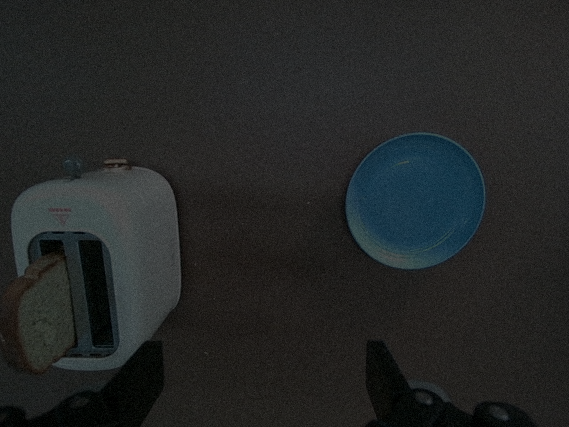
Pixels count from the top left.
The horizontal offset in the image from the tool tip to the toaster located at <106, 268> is 19 centimeters to the left.
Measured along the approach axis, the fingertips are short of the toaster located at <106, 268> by 21 centimeters.
